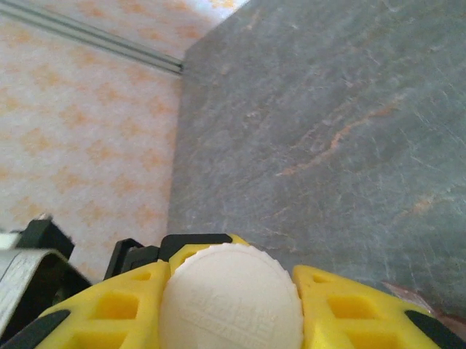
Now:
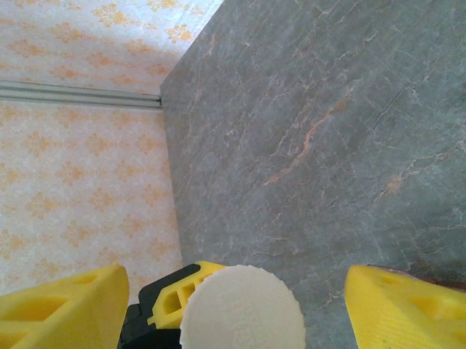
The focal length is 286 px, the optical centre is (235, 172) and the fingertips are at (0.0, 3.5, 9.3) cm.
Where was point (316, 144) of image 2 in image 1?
[345, 146]
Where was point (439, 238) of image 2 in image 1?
[458, 271]
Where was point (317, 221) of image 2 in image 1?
[325, 224]
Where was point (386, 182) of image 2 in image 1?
[414, 201]
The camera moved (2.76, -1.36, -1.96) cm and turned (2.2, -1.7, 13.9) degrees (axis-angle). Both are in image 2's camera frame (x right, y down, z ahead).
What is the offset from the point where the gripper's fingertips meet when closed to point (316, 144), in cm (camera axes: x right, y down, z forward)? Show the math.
Match in image 1: (345, 146)
Lens distortion: small
Without the rotation = (345, 146) rotated by (-2.2, 1.7, -13.9) degrees = (346, 130)
Shift in x = 346 - 316 = 30 px
Pixels from centre = 346 - 235 = 111 px
Depth = (focal length × move right - pixels from centre × move ahead) / shift = (286 × 2.76 - 111 × (-1.96)) / 30 = (789.36 - (-217.56)) / 30 = 1006.92 / 30 = 33.6 cm
Right of the camera = (x - centre x) × depth / focal length = (316 - 235) × 33.6 / 286 = 9.5 cm
Down from the camera = (y - centre y) × depth / focal length = (144 - 172) × 33.6 / 286 = -3.3 cm
Offset = (right, down, depth) - fingertips = (9.5, -3.3, 33.6) - (0.0, 3.5, 9.3) = (9.5, -6.8, 24.3) cm
Is that point where the fingertips would close? no
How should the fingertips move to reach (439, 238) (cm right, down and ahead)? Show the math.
Match in image 1: (458, 271)
Lens distortion: small
Without the rotation = (458, 271) rotated by (-2.2, 1.7, -13.9) degrees = (494, 226)
Shift in x = 494 - 439 = 55 px
Pixels from centre = 494 - 235 = 259 px
Depth = (focal length × move right - pixels from centre × move ahead) / shift = (286 × 2.76 - 259 × (-1.96)) / 55 = (789.36 - (-507.64)) / 55 = 1297 / 55 = 23.6 cm
Right of the camera ≈ 17.0 cm
Down from the camera ≈ 5.6 cm
Offset = (right, down, depth) - fingertips = (17.0, 5.6, 23.6) - (0.0, 3.5, 9.3) = (17.0, 2.1, 14.3) cm
Is that point where the fingertips would close? no
